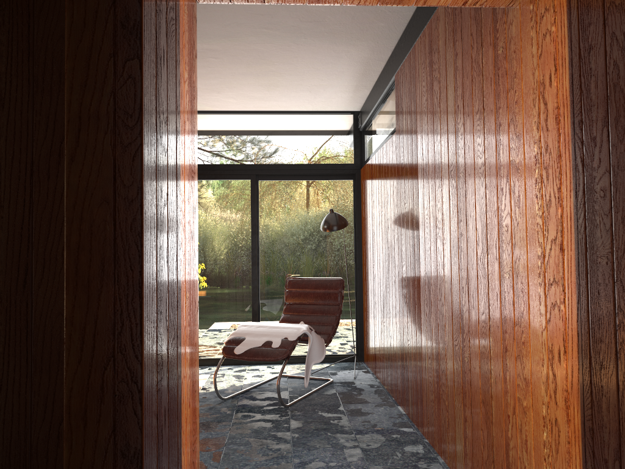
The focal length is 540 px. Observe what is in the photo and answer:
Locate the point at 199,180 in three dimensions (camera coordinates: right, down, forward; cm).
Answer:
(-115, -55, 550)

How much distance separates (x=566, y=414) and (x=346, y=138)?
4.30 m

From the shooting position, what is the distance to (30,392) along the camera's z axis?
5.31 feet

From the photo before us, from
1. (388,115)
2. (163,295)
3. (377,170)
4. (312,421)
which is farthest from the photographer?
(377,170)

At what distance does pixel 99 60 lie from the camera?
3.55 ft

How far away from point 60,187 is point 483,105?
5.34 feet

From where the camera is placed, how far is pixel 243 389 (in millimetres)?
4326

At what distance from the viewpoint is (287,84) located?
15.5 feet

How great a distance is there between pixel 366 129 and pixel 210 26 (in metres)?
2.26

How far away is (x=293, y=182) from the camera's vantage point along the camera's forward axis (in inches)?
220

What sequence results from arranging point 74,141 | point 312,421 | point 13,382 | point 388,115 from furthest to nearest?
point 388,115
point 312,421
point 13,382
point 74,141

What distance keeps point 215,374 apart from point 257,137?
2.56 metres

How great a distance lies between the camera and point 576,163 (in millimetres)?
1537

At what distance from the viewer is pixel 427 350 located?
10.2ft

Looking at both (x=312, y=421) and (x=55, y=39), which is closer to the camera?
(x=55, y=39)

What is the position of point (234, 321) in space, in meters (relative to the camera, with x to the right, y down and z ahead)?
(-0.79, 0.88, 5.46)

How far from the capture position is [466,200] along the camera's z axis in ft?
8.04

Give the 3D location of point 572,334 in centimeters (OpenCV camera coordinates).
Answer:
(75, 29, 157)

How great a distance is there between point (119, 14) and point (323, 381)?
398cm

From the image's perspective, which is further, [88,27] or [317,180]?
[317,180]

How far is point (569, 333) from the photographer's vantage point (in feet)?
5.21

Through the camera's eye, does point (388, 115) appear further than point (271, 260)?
No

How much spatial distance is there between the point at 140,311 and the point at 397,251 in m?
2.99
